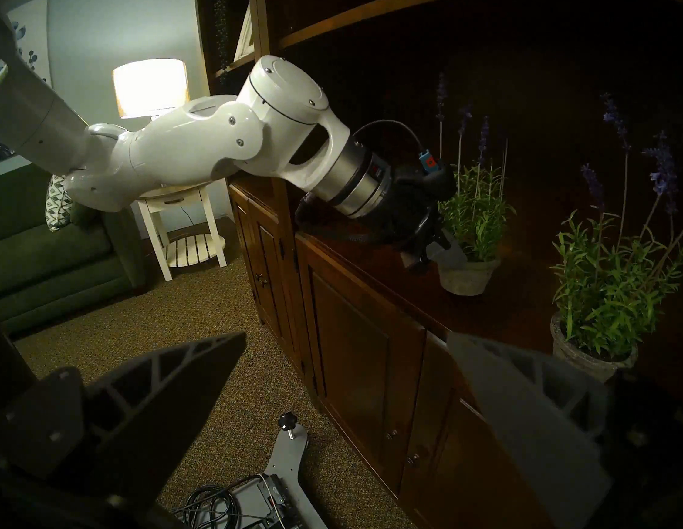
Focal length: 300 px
From the camera, how far is the grey pot at pixel (466, 277)? No need to be exact. Tell me briefly.
Answer: Maybe 41 centimeters.
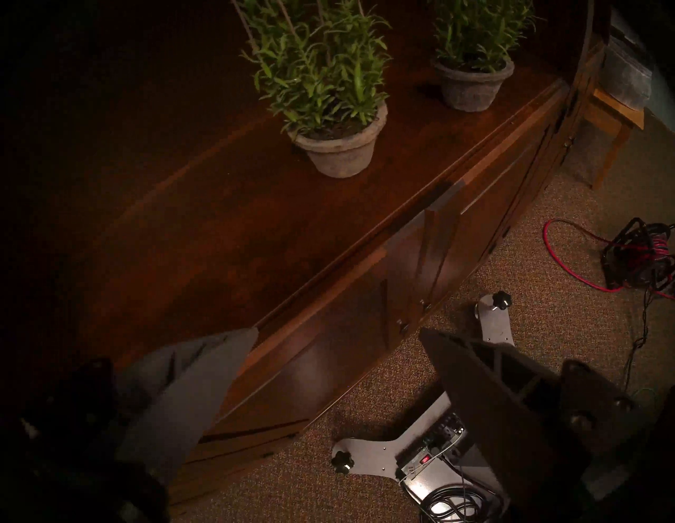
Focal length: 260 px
From the camera, how far is the surface at (430, 118)? No need to be exact. Tell me briefly.
Answer: Maybe 30 centimeters.
